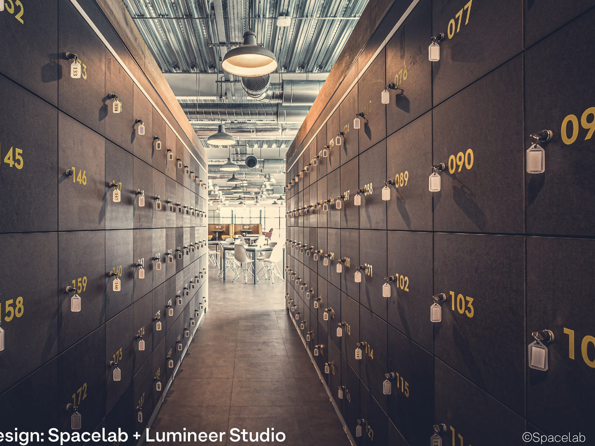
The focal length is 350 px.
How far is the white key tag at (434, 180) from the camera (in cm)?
117.3
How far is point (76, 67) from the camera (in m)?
1.289
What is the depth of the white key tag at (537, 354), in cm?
76.1
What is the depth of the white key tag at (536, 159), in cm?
74.1
